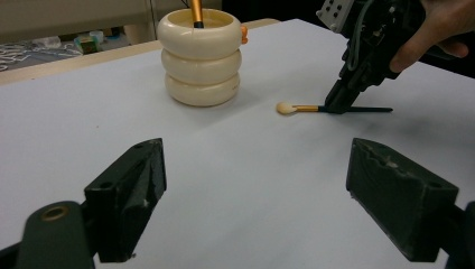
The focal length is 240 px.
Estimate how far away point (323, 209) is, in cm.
21.8
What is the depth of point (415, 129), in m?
0.315
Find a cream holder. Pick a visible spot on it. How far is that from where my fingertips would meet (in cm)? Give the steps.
Where the fingertips would meet: at (258, 150), depth ≈ 11.4 cm
Cream holder: at (202, 58), depth ≈ 27.3 cm
Forward = object depth - fingertip depth = 27.3 - 11.4 = 15.9 cm
Right of the fingertips ≈ -4.9 cm
Down from the fingertips ≈ -9.2 cm
Total distance = sqrt(forward^2 + right^2 + down^2) = sqrt(15.9^2 + (-4.9)^2 + (-9.2)^2) = 19.0 cm
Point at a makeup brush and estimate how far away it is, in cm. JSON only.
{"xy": [286, 109], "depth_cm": 32.0}
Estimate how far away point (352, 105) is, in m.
0.347
